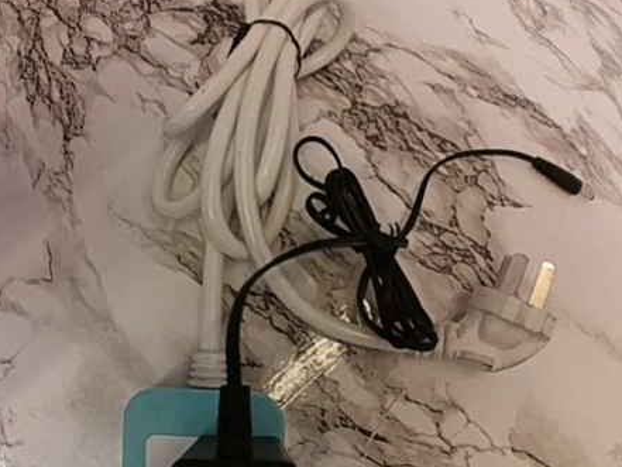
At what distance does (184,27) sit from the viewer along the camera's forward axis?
0.689ft

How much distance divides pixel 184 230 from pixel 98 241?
0.034 metres

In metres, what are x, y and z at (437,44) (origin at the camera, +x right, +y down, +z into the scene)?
(0.065, -0.094, 0.227)

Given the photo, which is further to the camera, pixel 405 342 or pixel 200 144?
pixel 200 144

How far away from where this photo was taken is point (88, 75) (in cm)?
19.6

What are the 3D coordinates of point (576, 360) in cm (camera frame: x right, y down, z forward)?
(11.8, 5.3, 18.8)

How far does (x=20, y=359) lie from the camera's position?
156mm

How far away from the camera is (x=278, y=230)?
0.181 m

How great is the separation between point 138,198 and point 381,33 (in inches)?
5.46

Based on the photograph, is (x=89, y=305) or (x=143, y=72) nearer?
(x=89, y=305)

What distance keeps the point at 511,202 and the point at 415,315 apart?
0.083 m

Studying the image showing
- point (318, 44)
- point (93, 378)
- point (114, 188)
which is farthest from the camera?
point (318, 44)

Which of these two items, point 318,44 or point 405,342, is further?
point 318,44

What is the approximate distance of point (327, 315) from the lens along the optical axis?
0.172m

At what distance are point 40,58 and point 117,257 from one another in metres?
0.110

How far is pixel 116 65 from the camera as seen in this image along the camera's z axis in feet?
0.653

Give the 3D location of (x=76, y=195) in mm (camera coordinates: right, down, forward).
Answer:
(-93, -16, 178)

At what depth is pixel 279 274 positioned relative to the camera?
0.553ft

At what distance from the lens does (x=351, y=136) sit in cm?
20.3

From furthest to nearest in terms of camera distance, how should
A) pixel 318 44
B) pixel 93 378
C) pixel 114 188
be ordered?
pixel 318 44
pixel 114 188
pixel 93 378

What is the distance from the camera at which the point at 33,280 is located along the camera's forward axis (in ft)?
0.543

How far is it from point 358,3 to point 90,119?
14.1 centimetres

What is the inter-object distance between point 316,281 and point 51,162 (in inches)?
4.70
